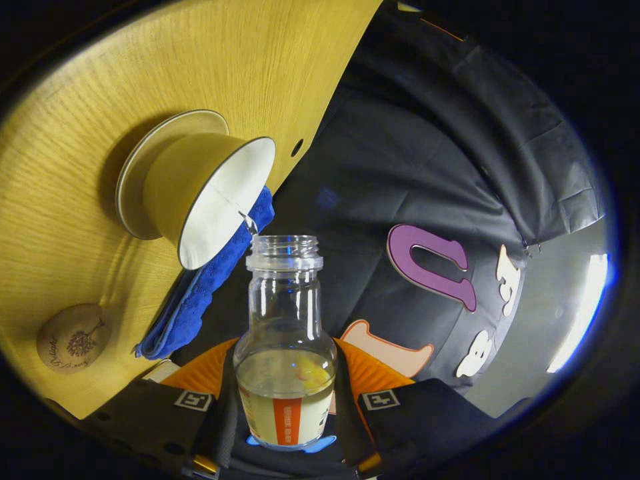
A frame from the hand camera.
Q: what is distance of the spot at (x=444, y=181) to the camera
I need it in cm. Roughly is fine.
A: 53
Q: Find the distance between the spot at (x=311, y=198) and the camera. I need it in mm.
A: 584
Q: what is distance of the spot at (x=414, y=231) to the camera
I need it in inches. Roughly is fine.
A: 22
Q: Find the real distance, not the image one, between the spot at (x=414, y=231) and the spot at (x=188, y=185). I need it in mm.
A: 573
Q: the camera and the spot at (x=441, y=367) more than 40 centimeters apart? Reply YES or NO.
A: YES
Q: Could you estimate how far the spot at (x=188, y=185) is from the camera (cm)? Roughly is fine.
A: 7
